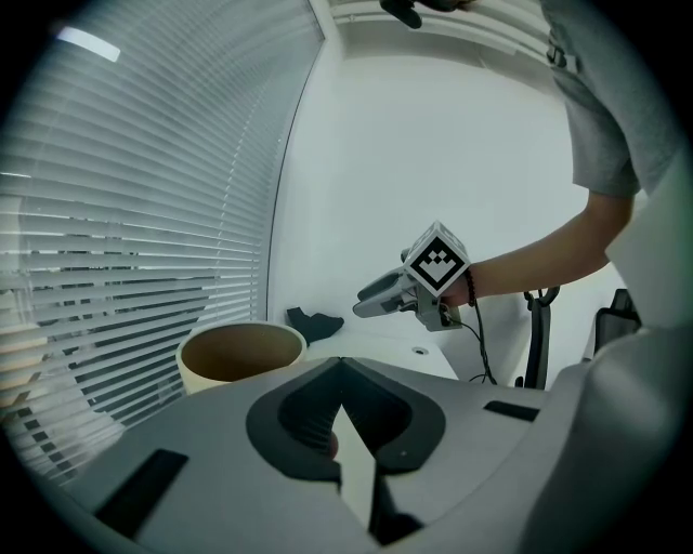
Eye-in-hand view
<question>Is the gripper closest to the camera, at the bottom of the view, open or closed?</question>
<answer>Partly open</answer>
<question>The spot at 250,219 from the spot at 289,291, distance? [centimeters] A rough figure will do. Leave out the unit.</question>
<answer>34</answer>
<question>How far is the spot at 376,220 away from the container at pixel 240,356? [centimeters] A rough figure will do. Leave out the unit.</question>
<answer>58</answer>
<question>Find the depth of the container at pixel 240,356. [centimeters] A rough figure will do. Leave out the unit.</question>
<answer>26</answer>
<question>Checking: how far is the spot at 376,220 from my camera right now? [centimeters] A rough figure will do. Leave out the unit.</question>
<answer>58</answer>
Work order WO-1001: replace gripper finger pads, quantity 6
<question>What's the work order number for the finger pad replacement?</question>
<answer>WO-1001</answer>
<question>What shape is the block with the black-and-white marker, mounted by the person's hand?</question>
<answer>It's a cube.</answer>
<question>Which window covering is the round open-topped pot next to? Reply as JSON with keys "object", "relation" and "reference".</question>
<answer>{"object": "pot", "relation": "next to", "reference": "window blinds"}</answer>
